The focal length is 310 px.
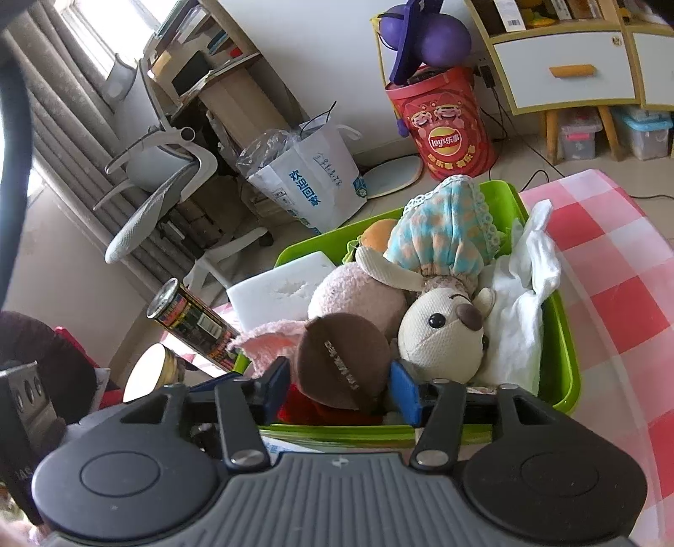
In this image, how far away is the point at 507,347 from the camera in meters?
0.142

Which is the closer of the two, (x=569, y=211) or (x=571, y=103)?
(x=569, y=211)

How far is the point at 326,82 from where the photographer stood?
1011mm

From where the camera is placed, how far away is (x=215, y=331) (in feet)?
1.072

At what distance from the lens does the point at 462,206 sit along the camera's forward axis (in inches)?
7.07

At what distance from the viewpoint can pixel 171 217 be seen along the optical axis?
1135 mm

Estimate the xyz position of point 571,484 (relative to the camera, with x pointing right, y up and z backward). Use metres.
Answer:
(0.044, -0.036, -0.038)

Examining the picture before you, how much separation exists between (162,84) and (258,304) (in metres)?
1.878

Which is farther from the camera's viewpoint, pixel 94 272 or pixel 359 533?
pixel 94 272

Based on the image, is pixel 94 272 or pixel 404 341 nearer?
pixel 404 341

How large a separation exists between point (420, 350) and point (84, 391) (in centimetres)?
113.6

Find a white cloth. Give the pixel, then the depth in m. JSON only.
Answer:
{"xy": [522, 303], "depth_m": 0.148}

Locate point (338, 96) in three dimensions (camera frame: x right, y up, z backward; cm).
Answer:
(-0.2, 75.8, -104.4)

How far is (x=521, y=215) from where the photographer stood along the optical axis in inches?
7.74

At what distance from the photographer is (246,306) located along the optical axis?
25.7 centimetres

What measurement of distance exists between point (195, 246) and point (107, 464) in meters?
1.322

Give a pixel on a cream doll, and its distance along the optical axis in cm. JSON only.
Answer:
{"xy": [442, 333], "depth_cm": 14.8}

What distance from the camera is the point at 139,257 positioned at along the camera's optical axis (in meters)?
1.354

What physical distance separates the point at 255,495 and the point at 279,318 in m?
0.200
